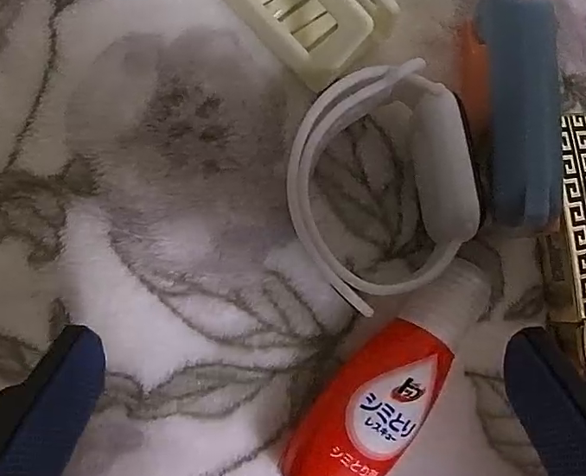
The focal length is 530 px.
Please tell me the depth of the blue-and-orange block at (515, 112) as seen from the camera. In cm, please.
Approximately 11.7 cm.
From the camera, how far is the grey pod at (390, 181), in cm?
Looks like 14.6 cm.
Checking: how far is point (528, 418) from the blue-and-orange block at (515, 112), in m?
approx 0.071 m
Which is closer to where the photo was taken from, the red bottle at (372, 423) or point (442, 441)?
The red bottle at (372, 423) is in front.
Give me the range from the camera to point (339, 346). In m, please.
0.140 m or so.
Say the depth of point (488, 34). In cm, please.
Somewhere near 12.4 cm.
